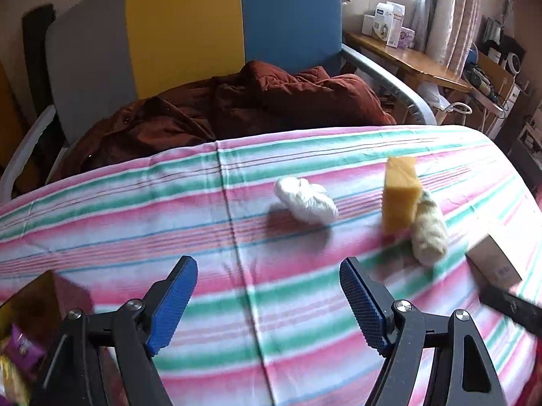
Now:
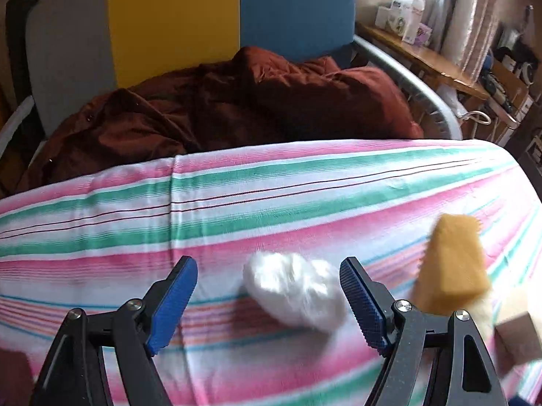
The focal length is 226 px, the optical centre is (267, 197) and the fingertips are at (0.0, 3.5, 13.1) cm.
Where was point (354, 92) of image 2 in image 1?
[337, 94]
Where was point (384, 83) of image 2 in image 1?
[361, 86]
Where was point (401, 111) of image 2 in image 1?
[374, 107]
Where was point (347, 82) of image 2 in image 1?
[332, 87]
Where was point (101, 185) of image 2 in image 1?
[162, 160]
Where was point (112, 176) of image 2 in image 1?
[170, 154]
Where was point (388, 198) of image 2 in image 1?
[363, 160]
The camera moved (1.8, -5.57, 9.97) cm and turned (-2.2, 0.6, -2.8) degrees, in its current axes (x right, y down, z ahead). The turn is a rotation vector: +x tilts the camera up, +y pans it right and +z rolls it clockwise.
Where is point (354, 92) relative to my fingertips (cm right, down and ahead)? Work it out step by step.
Same point in image 1: (337, 94)
Lens distortion: large, but it mostly cancels out here
Without the rotation = (337, 94) rotated by (2.2, -0.6, 2.8) degrees = (341, 87)
Disparity in x = 341 - 354 = -13 px
Pixels from centre = 341 - 267 = 74 px
Depth = (focal length · move right - pixels from centre · move ahead) / disparity = (226 · 1.8 - 74 · 9.97) / (-13) = (406.8 - 737.78) / (-13) = -330.98 / (-13) = 25.5 cm
Right of the camera ≈ 11.3 cm
Down from the camera ≈ -13.7 cm
From the fingertips = (right, down, depth) - fingertips = (11.3, -13.7, 25.5) - (0.0, 3.5, 13.1) = (11.3, -17.2, 12.4) cm
Between the fingers? no
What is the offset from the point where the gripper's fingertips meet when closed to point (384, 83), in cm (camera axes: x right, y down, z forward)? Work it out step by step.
Same point in image 1: (361, 86)
Lens distortion: too large to triangulate
Depth by eye ≈ 24.4 cm
Right of the camera ≈ 15.6 cm
Down from the camera ≈ -15.2 cm
From the fingertips = (right, down, depth) - fingertips = (15.6, -15.2, 24.4) - (0.0, 3.5, 13.1) = (15.6, -18.7, 11.3) cm
Between the fingers? no
